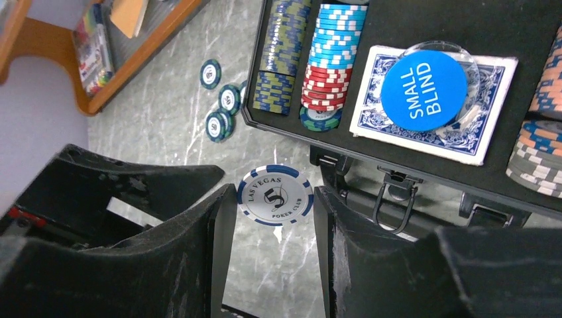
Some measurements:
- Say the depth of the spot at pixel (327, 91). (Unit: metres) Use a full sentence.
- The camera is separated from the spot at pixel (327, 91) by 0.227 m.
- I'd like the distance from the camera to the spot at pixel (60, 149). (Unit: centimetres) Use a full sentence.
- In camera coordinates, the spot at pixel (60, 149) has a depth of 59.1 cm.
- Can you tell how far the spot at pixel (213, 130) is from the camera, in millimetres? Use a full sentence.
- The estimated depth of the spot at pixel (213, 130) from the camera is 386 mm.
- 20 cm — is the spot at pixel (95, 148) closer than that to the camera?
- No.
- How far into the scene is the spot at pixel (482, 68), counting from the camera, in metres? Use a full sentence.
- Along the camera's viewing axis, the spot at pixel (482, 68) is 0.173 m out.
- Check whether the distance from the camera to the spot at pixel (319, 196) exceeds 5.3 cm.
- Yes.
